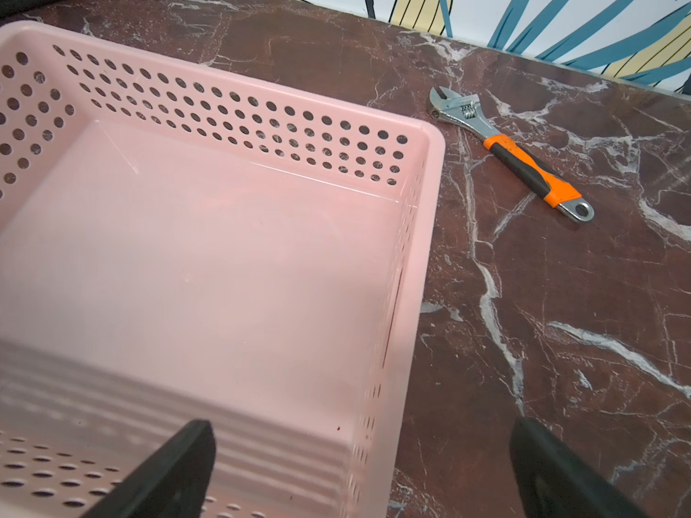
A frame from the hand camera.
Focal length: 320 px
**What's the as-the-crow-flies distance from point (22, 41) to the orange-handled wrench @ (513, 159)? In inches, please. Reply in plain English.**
~16.7 inches

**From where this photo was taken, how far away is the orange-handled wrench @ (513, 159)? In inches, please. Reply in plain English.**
The depth is 12.1 inches.

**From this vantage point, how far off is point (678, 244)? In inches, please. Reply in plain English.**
Approximately 11.4 inches.

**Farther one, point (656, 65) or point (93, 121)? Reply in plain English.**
Probably point (656, 65).

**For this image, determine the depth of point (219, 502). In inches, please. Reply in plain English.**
It's about 7.4 inches away.

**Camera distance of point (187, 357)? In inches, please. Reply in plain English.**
It's roughly 9.3 inches from the lens.

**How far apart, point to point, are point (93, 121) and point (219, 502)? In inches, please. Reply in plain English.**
Estimated: 13.0 inches.

